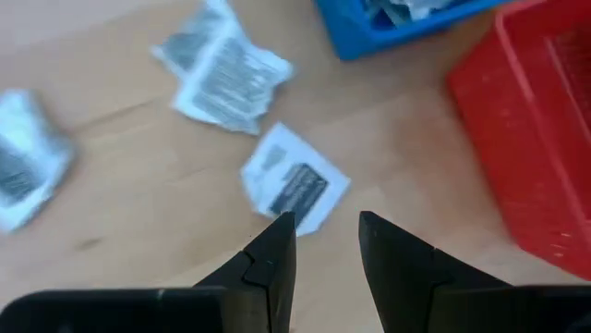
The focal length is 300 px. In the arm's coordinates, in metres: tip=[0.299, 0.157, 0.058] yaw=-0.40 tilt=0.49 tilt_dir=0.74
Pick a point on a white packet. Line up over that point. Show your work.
White packet: at (294, 183)
Going straight down, the gripper lands at: (291, 212)
Error right in the picture ≈ 0.001 m
Error up in the picture ≈ 0.017 m
Picture right, in the arm's axes = (cos(yaw), sin(yaw)) = (cos(-0.40), sin(-0.40)) = (0.921, -0.389)
Picture up, in the arm's axes = (-sin(yaw), cos(yaw)) = (0.389, 0.921)
Move = error right · picture right + error up · picture up = 0.001 · (0.921, -0.389) + 0.017 · (0.389, 0.921) = (0.008, 0.015) m
Goal = tip + move = (0.299, 0.157) + (0.008, 0.015) = (0.307, 0.172) m
Length of the move = √(0.008² + 0.015²) = 0.017 m
Lined up already (within 0.02 m)? 0.017 < 0.02, so yes
